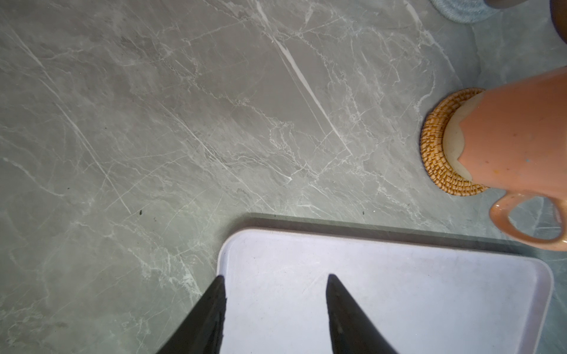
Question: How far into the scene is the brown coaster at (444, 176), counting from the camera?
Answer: about 0.214 m

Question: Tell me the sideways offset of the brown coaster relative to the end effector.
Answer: right by 0.180 m

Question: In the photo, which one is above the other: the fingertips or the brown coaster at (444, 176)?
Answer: the brown coaster at (444, 176)

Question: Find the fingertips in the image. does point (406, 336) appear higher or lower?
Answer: lower

